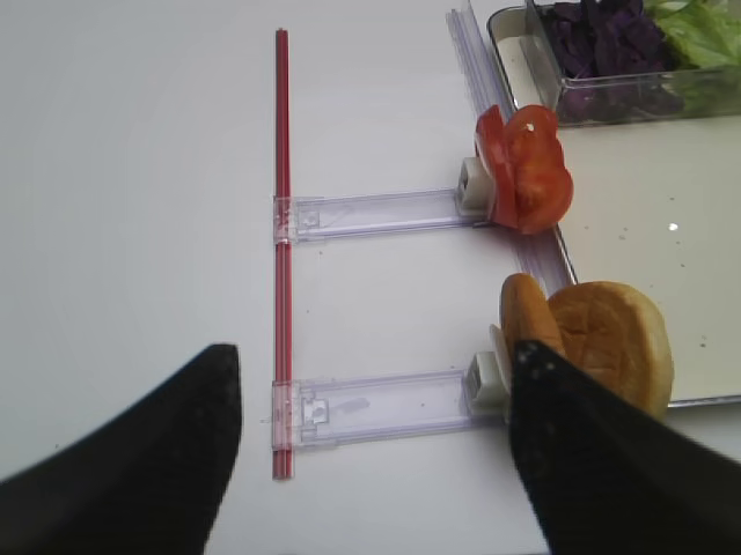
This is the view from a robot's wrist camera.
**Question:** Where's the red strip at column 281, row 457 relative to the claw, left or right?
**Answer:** left

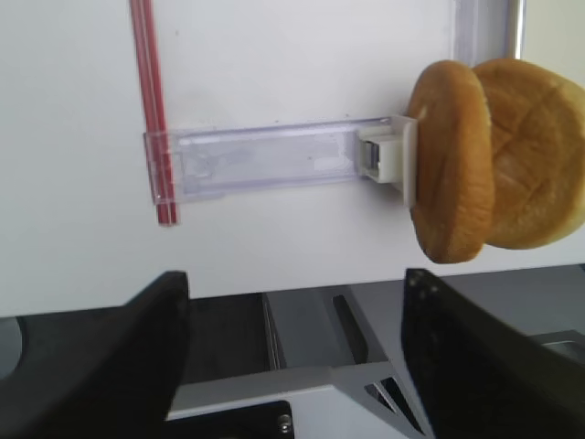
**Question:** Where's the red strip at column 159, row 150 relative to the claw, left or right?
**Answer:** left

